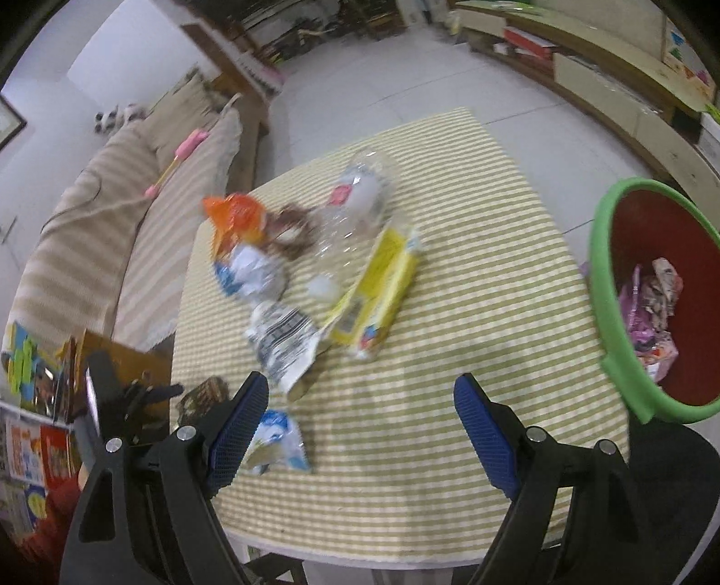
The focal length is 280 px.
What's the as-the-crow-flies distance from the checked table @ <474, 316> to point <482, 96>?
1: 646 mm 2: 2883 mm 3: 1365 mm 4: 6090 mm
Answer: 3
What's the as-the-crow-flies distance from point <587, 374> to point <356, 383>?
1: 208 mm 2: 104 mm 3: 52 mm
Answer: 1
What's the as-the-crow-flies distance from point <223, 395> to point <449, 246>?
1: 1021 mm 2: 1870 mm 3: 304 mm 4: 557 mm
Answer: 3
What's the as-the-crow-flies distance from point <548, 265> to point <313, 172>?
1: 614 mm 2: 355 mm 3: 1063 mm
Answer: 2
Say whether point <548, 265> sits closer to the lens than point <587, 374> does.
1: No 2: Yes
Answer: 1
